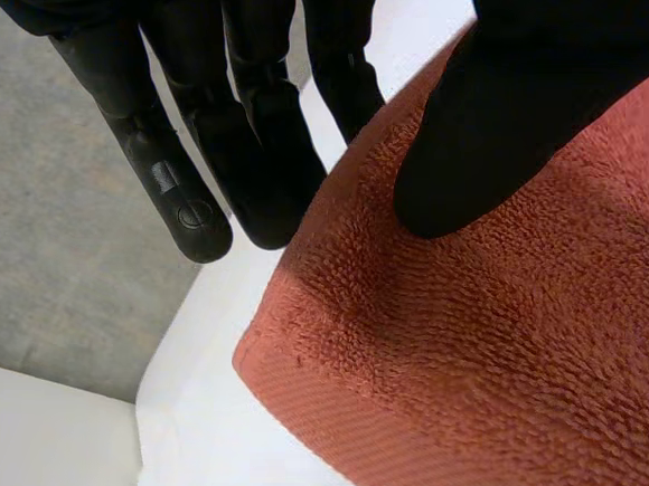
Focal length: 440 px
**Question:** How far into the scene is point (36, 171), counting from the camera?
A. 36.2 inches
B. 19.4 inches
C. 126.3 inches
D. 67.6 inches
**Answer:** B.

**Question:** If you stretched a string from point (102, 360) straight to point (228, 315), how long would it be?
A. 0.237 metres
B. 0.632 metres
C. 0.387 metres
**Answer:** A.

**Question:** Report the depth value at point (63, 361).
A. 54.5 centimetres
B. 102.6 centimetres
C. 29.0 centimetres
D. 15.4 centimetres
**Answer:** A.

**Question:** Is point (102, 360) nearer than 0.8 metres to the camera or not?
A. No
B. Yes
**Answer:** B.

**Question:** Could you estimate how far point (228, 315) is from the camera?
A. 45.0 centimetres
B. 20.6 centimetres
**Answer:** A.

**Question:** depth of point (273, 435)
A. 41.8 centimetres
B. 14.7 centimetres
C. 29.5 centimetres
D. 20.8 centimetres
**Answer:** C.

